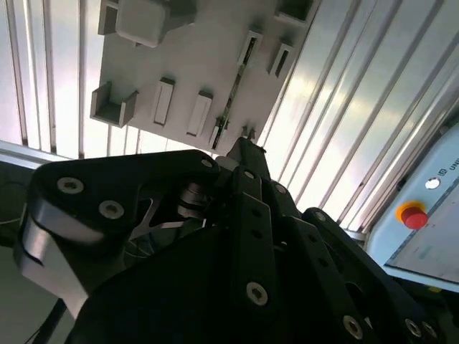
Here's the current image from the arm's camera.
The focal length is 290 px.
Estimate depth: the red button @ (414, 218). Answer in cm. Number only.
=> 36.6
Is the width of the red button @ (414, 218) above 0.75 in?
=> yes
